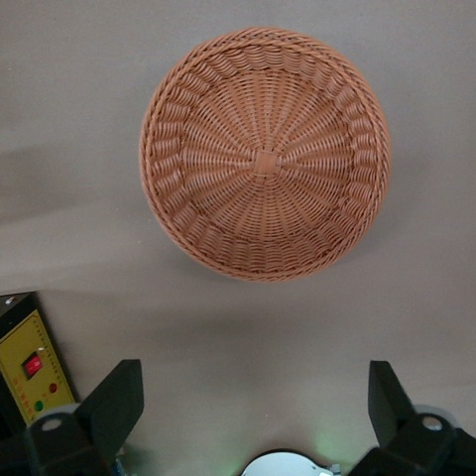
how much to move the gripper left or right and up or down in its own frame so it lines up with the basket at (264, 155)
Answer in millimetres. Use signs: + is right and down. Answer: -15, -108
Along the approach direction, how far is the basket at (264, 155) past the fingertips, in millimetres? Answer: 344
